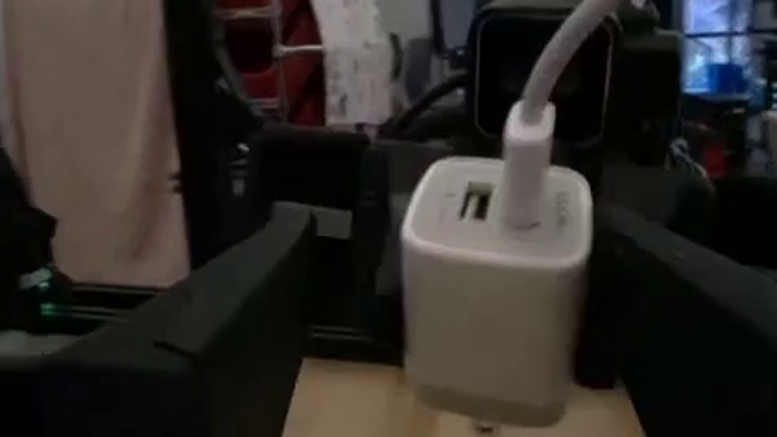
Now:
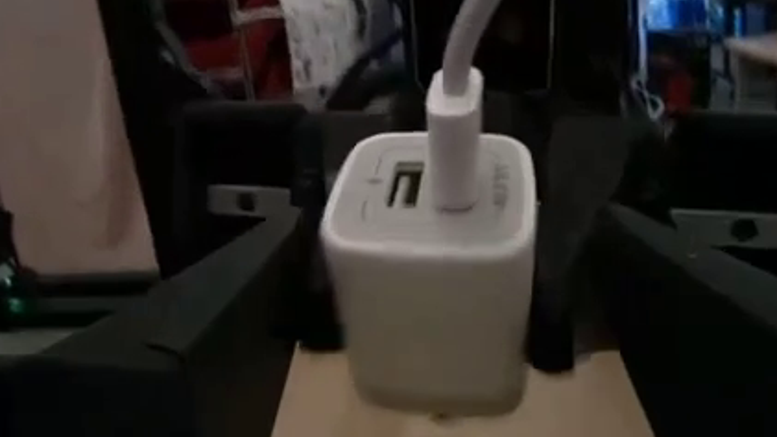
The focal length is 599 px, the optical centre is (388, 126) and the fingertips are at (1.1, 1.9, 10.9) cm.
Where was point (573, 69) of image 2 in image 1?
[622, 125]
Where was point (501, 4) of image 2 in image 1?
[576, 53]
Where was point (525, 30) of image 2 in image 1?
[580, 85]
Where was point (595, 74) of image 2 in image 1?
[643, 132]
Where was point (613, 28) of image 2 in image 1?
[664, 89]
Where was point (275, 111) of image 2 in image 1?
[342, 138]
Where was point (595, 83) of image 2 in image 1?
[642, 142]
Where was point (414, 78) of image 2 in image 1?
[474, 119]
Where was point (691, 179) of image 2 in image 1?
[733, 237]
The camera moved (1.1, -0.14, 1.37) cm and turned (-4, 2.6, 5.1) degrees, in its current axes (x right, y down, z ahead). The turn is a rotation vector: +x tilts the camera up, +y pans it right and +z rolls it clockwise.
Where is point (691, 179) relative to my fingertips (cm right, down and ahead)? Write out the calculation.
In image 1: (733, 237)
Lens distortion: small, but the shift is too small to rely on once the turn is undone
Depth ≈ 14.9 cm
Right of the camera = (x - centre x) · depth / focal length = (691 - 388) · 14.9 / 599 = 7.5 cm
Down from the camera = (y - centre y) · depth / focal length = (179 - 126) · 14.9 / 599 = 1.3 cm
Offset = (right, down, depth) - fingertips = (7.5, 1.3, 14.9) - (1.1, 1.9, 10.9) = (6.4, -0.6, 4.0) cm
If I closed now, would that point be between the fingertips? no
